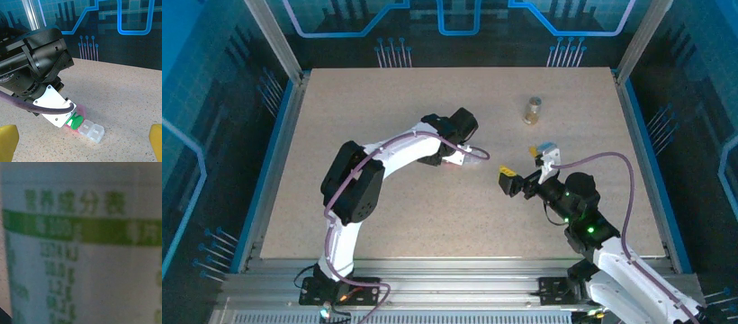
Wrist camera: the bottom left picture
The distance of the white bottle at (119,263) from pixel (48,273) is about 1.3 cm.
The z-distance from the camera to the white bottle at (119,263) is 4.2 cm.
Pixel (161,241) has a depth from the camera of 4.0 cm.
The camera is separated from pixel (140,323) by 4.2 cm.
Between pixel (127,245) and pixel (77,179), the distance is 1.3 cm.
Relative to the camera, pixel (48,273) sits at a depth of 4.7 cm.
